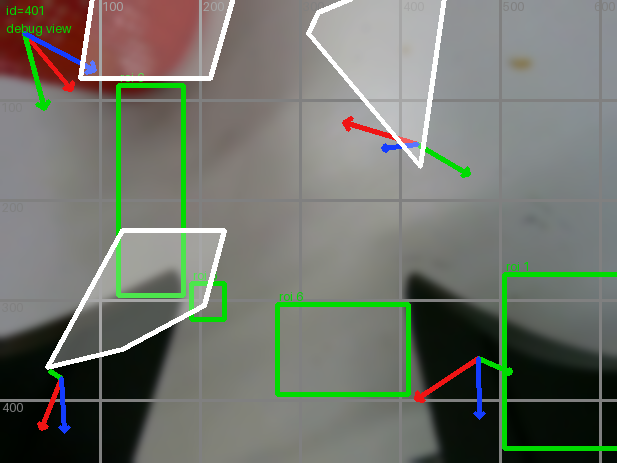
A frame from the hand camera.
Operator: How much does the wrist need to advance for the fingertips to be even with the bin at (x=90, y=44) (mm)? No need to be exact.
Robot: 211 mm
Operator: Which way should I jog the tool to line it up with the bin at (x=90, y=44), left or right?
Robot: left
